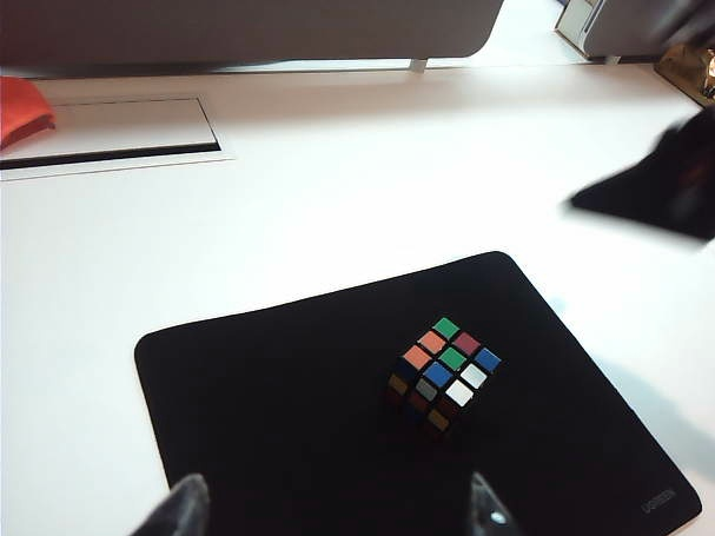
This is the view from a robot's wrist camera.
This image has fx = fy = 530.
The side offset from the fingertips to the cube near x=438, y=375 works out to 0.043 metres right.
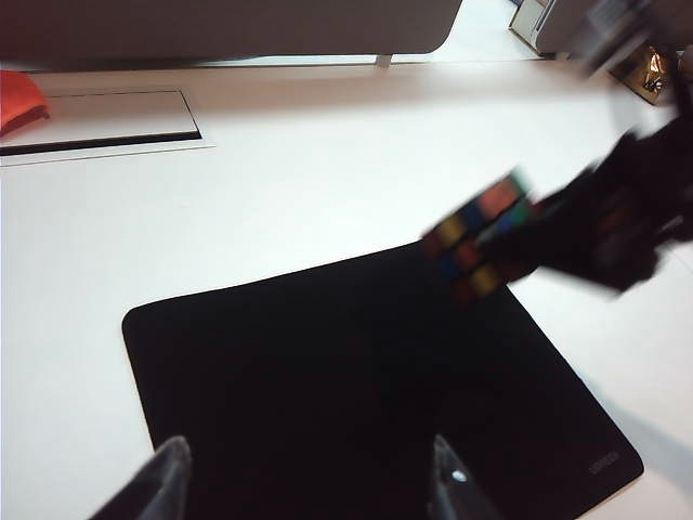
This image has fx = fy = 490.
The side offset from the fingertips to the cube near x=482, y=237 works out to 0.089 metres right.
